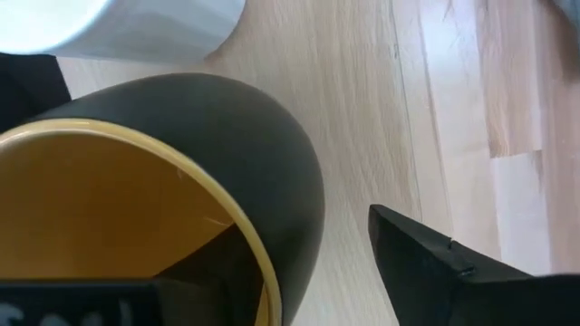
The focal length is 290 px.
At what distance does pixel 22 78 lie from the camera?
549 millimetres

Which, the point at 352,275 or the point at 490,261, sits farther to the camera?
the point at 352,275

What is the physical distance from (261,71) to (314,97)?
32 millimetres

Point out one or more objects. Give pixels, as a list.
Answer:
- mug (181, 136)

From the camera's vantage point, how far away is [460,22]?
0.855 ft

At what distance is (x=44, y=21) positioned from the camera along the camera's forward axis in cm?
8.2

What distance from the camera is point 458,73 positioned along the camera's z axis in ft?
0.890

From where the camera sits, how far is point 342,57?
15.0 centimetres

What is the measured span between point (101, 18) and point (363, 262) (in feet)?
0.550

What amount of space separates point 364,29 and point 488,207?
249 millimetres

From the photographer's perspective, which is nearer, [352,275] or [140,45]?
[140,45]

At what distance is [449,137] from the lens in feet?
0.938

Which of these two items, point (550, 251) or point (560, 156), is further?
point (550, 251)

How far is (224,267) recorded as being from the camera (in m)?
0.063

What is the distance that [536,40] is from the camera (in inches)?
9.96

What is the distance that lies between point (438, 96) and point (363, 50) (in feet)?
0.552

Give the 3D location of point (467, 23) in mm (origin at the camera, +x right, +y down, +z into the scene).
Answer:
(158, -126, 260)

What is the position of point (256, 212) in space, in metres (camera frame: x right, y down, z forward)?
(-0.008, 0.012, 0.071)
